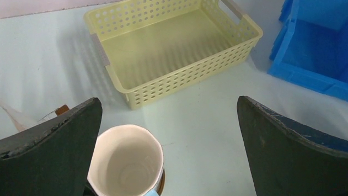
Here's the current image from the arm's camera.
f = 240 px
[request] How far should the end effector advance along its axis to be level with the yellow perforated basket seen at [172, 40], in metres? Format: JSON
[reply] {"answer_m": 0.327}
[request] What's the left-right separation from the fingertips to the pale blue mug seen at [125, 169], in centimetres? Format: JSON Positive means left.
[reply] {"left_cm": 6.4}
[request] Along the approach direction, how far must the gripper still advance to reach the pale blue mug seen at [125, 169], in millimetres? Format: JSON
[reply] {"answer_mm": 34}
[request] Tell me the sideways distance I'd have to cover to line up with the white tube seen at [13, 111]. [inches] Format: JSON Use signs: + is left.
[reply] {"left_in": 7.1}
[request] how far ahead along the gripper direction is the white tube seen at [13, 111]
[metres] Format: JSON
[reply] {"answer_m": 0.060}
